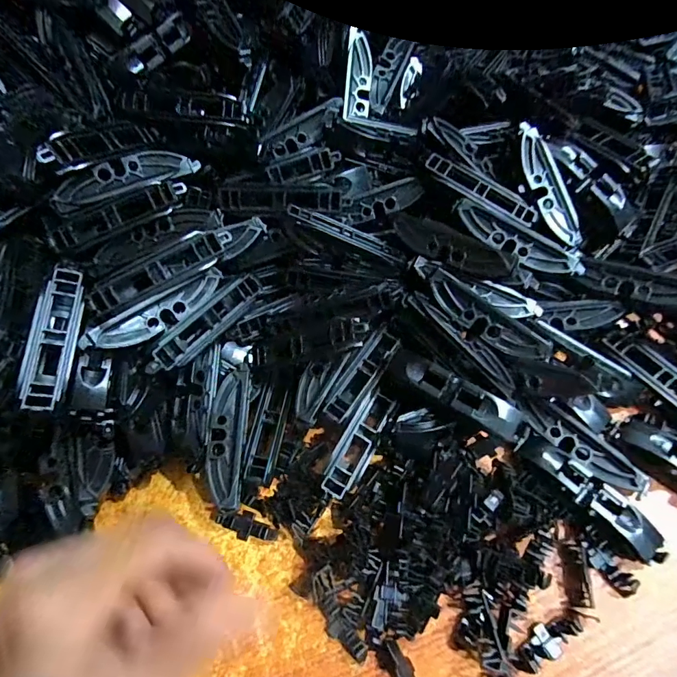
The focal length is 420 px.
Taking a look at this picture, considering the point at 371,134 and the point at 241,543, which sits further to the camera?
the point at 371,134

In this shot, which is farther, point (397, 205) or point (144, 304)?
point (397, 205)

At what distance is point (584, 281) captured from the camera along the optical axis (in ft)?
0.826

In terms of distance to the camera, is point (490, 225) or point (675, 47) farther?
point (675, 47)

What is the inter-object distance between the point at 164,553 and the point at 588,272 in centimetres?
26.4

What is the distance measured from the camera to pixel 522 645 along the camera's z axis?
0.630 ft

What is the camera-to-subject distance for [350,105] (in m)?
0.282

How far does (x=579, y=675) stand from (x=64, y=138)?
1.184ft

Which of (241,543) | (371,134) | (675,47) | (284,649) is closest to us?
(284,649)

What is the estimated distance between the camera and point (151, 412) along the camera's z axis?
22.9cm

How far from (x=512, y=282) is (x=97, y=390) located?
0.237 metres

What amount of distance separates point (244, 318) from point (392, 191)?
0.421ft

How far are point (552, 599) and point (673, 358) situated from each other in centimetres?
15.7

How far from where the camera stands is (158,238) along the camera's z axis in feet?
0.806

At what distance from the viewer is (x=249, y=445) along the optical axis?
240 mm

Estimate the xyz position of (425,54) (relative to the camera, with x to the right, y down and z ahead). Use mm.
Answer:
(64, -209, 307)

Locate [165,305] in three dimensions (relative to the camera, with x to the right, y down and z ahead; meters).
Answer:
(-0.096, -0.018, 0.232)

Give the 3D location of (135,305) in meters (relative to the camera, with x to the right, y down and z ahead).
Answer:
(-0.109, -0.018, 0.223)

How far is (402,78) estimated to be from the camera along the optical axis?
29.7 cm

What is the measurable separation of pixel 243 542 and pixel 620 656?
186mm

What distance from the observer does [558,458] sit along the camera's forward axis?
0.721ft

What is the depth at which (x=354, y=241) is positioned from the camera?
250mm

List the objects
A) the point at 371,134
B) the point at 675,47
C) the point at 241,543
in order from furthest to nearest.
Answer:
the point at 675,47 > the point at 371,134 > the point at 241,543
